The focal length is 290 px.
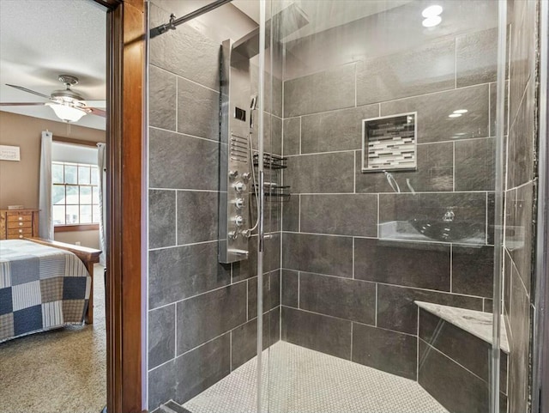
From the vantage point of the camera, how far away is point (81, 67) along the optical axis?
288 centimetres

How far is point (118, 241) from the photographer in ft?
4.58

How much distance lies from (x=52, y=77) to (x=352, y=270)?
3.66 meters

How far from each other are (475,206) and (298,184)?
1.20 m

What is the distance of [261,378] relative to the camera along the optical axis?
5.57ft

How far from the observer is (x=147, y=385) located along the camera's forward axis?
1.50m

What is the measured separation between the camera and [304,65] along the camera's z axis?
7.52ft

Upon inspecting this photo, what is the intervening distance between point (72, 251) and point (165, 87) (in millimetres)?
2411

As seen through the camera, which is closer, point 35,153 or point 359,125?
point 359,125

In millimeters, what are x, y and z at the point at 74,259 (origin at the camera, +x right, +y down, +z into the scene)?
(-1958, 520, 2883)

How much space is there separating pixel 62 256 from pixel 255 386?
225 centimetres

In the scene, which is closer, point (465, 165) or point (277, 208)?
point (465, 165)

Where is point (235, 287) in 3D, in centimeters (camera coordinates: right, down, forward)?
(-27, 55, 202)

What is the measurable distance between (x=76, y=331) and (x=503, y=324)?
10.9ft

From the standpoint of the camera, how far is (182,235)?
5.39 feet

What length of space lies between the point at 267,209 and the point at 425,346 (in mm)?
1348

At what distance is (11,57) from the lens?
2699 millimetres

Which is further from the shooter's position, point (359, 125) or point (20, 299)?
point (20, 299)

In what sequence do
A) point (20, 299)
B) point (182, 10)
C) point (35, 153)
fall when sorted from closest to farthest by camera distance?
point (182, 10)
point (20, 299)
point (35, 153)

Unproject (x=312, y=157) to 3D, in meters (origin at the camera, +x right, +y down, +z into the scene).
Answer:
(0.30, -0.39, 2.34)

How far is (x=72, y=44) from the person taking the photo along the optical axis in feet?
7.83

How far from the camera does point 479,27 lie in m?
1.73

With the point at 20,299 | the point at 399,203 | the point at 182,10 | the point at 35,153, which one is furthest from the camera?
the point at 35,153
